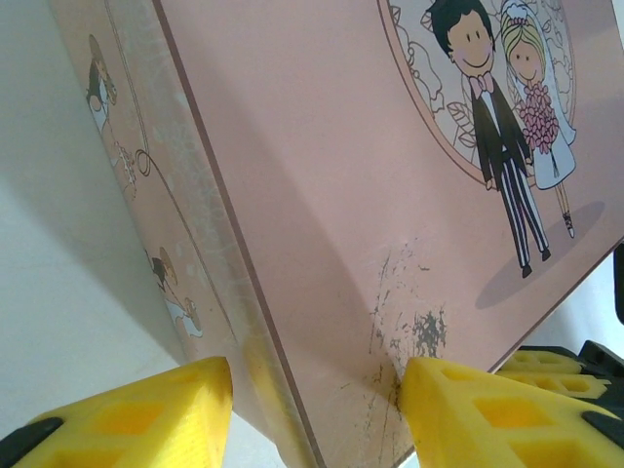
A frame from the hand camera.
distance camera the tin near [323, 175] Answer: About 8.4 centimetres
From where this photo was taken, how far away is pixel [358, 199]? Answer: About 8.8 centimetres
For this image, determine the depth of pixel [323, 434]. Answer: About 7.9 centimetres
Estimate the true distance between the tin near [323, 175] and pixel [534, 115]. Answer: About 9.6 centimetres
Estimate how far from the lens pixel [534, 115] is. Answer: About 13.4 centimetres
